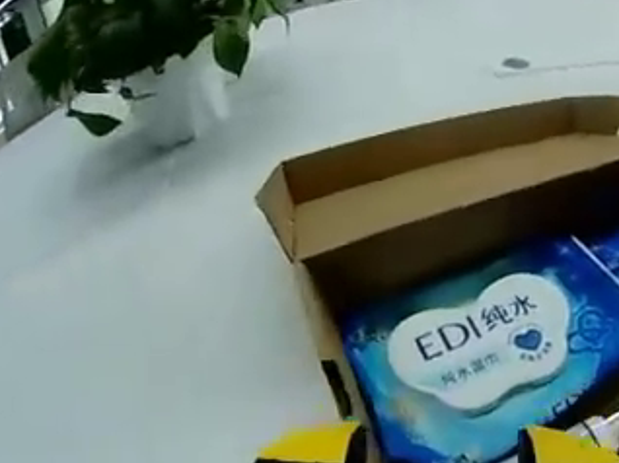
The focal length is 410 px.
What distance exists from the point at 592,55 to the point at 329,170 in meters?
0.502

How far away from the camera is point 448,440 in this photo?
0.179 metres

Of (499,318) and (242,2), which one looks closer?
(499,318)

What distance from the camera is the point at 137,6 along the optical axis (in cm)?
37.0

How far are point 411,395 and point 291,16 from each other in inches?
37.52

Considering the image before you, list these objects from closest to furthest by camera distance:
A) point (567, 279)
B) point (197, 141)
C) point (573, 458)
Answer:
1. point (573, 458)
2. point (567, 279)
3. point (197, 141)

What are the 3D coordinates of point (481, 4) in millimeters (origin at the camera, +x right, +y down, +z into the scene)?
(342, -509, 747)

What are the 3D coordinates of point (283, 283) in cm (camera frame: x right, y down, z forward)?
(-2.2, 4.1, 32.9)

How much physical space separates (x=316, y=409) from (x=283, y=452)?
175 mm

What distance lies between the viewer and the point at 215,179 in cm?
46.4

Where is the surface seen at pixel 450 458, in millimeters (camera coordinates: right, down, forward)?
(63, 114, 174)

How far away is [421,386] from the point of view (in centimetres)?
20.1

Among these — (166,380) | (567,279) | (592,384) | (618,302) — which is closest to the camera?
(592,384)

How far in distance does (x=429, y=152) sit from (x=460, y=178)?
0.070 metres

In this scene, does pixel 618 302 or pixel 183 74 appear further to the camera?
pixel 183 74

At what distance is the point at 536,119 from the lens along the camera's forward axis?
1.130 feet

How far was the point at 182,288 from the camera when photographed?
0.359 metres

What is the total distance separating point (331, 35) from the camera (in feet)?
2.412

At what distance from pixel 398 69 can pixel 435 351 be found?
46.7 cm

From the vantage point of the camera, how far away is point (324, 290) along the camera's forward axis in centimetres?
23.0

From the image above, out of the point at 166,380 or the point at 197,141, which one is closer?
the point at 166,380

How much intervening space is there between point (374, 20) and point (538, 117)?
1.769 ft

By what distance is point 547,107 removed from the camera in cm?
34.2
